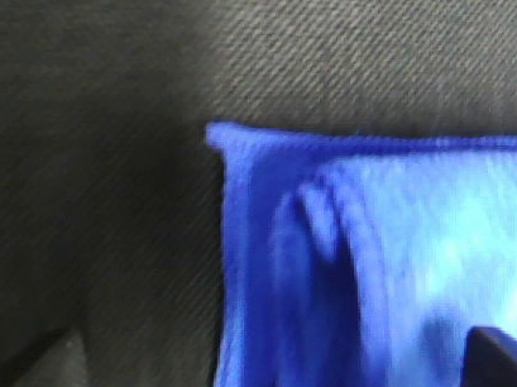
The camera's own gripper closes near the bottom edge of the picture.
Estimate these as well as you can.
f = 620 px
Q: Under 2 centimetres from my fingertips to the towel at x=369, y=248?
A: No
